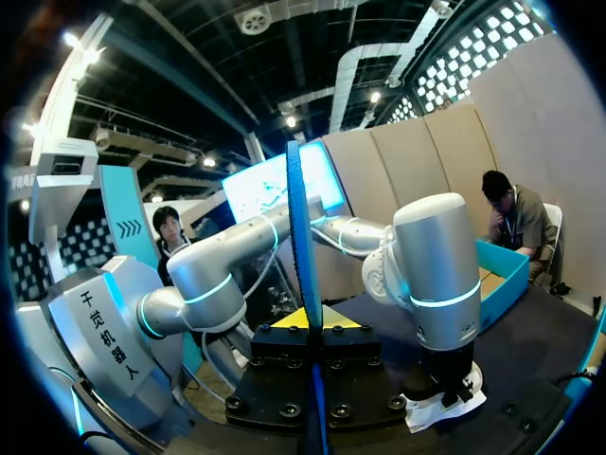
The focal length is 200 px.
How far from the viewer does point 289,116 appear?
5.064 meters

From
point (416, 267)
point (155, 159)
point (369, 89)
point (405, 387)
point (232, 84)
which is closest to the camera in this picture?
point (416, 267)

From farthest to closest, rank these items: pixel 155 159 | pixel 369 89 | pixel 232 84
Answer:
pixel 369 89 → pixel 155 159 → pixel 232 84

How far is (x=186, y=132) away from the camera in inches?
151.89

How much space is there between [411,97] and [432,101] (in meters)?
0.867

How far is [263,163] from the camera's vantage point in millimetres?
1755

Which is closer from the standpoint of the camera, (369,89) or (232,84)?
(232,84)

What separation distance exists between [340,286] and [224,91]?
4.595 m

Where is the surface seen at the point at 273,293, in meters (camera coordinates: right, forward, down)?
(-0.521, 2.282, 0.722)

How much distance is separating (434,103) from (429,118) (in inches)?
124.85

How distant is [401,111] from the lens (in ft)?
16.633

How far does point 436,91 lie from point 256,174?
16.945 ft

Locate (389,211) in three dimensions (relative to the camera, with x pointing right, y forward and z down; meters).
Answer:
(0.831, 2.159, -0.242)

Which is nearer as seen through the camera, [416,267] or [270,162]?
[416,267]

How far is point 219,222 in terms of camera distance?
2294 millimetres

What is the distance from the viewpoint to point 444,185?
2147 mm

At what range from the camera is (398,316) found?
71.5cm

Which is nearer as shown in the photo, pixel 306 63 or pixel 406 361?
pixel 406 361

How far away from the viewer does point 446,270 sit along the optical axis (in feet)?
0.559

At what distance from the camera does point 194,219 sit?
234.3 cm

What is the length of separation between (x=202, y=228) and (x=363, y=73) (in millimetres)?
5194

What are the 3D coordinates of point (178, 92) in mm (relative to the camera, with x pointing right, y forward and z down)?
(-2798, 2533, -2850)

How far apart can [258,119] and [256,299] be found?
4.989 metres
